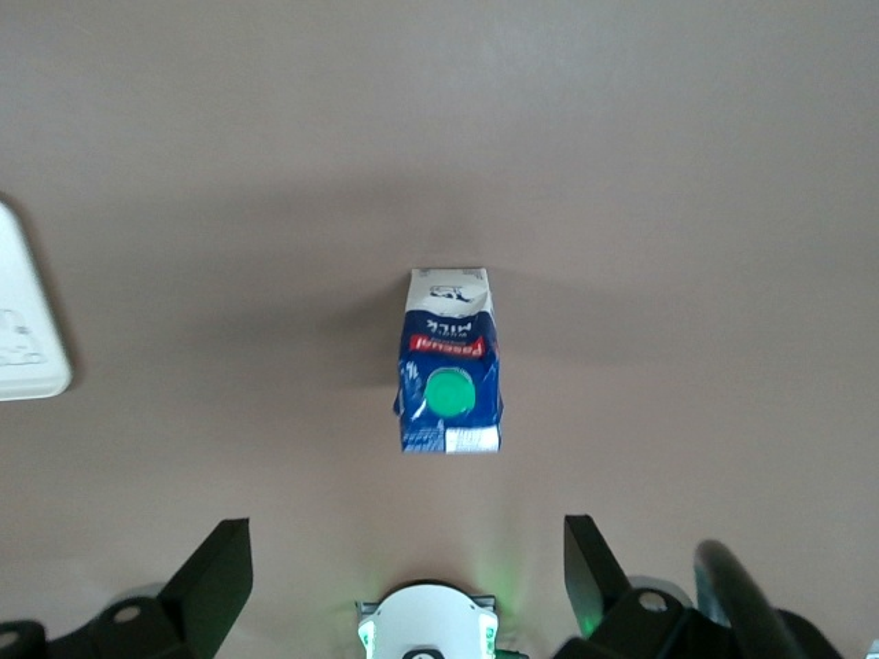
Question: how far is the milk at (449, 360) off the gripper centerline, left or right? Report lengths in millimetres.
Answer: 18mm to the right.

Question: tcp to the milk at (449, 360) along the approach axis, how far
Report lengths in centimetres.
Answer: 20.9cm.

